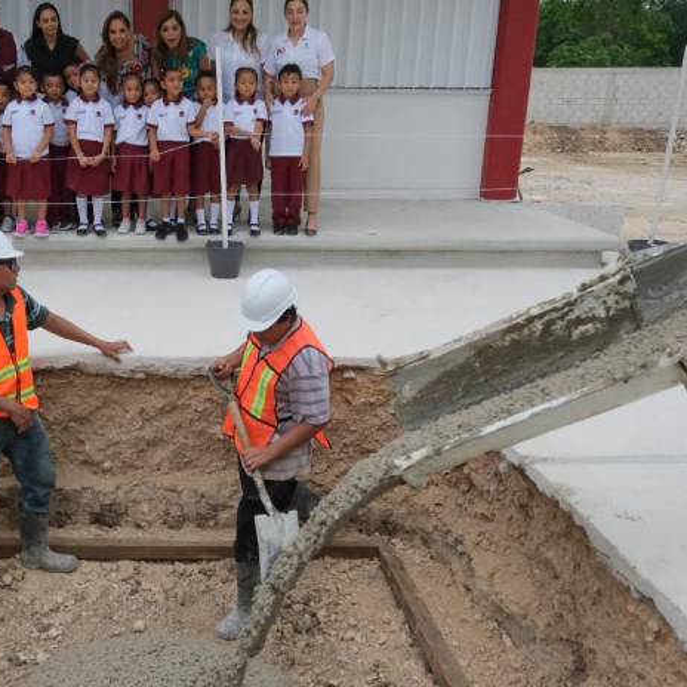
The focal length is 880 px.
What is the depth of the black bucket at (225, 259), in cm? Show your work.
Edge pixels: (228, 240), (228, 279)
Actual span: about 28.3 cm
Span in the image = 279 - 240 = 39 px
Distance from the camera = focal length * actual span / span in the image = 880 * 28.3 / 39 = 638.6 cm
